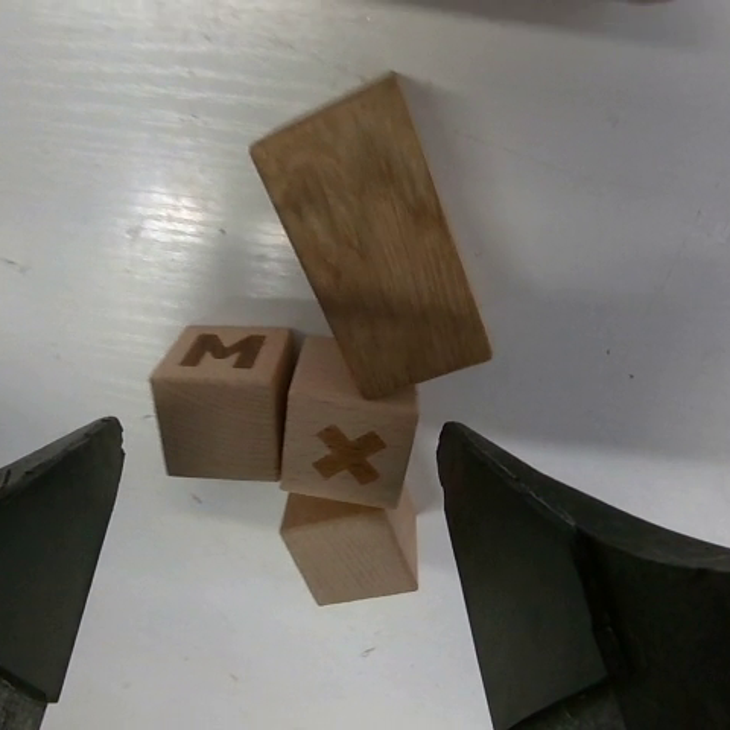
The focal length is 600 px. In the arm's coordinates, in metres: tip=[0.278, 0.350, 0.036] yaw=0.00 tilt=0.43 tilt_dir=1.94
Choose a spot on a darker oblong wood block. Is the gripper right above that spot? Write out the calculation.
Darker oblong wood block: at (371, 236)
Spot straight below the gripper: (278, 436)
Error right in the picture ≈ 0.021 m
Error up in the picture ≈ 0.053 m
Picture right, in the arm's axes = (cos(yaw), sin(yaw)) = (cos(0.00), sin(0.00)) = (1.000, 0.000)
Picture up, in the arm's axes = (-sin(yaw), cos(yaw)) = (0.000, 1.000)
Move = error right × picture right + error up × picture up = 0.021 × (1.000, 0.000) + 0.053 × (0.000, 1.000) = (0.021, 0.053) m
Goal = tip + move = (0.278, 0.350) + (0.021, 0.053) = (0.299, 0.403) m
Length of the move = √(0.021² + 0.053²) = 0.057 m
Lined up (within 0.02 m)? 0.057 ≥ 0.02, so no
